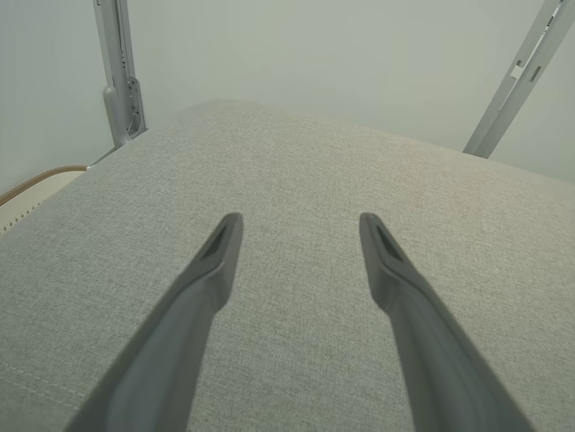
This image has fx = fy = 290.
Question: What's the depth to the spot at [29, 78], in cm? Reply in plain English.
Answer: It's about 50.9 cm away.

Question: How far away does the spot at [178, 356] sit from the point where this was shot, in cm? Reply in plain English.
Answer: About 6.3 cm from the camera.

Question: depth of the spot at [216, 272]
(Unit: cm) Reply in plain English.
Answer: That's 8.0 cm.

Question: Which is farther out, the spot at [374, 200] or the spot at [545, 90]? Reply in plain English.
Answer: The spot at [545, 90] is more distant.

Question: Check if the spot at [463, 409] is closer to camera than the spot at [190, 72].
Answer: yes

Question: How far off is the spot at [178, 356] from the spot at [29, 78], in cm? Reply in plain English.
Answer: Straight line: 69.1 cm.

Question: Can you measure the spot at [190, 72] to the spot at [216, 272], in cm? Reply in plain English.
Answer: The distance is about 87.1 cm.

